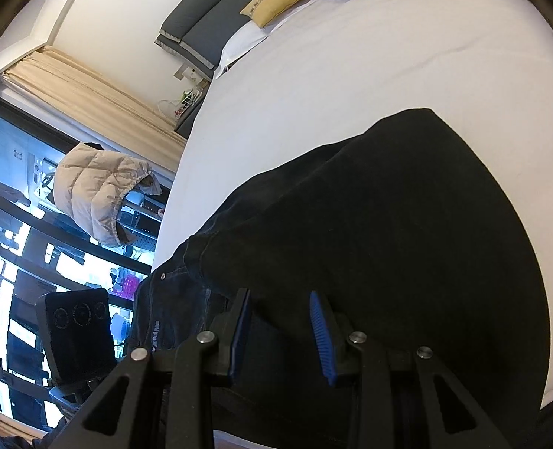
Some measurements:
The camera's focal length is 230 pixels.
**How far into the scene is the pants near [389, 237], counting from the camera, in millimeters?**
125

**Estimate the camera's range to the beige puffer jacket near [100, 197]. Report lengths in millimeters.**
905

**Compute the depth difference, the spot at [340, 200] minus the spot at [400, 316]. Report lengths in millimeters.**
48

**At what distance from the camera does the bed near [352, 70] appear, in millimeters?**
257

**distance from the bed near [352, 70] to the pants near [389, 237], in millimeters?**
264

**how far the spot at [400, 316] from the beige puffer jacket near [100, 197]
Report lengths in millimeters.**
1267

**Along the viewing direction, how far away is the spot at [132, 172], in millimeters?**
983

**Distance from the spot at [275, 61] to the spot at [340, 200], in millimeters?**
586

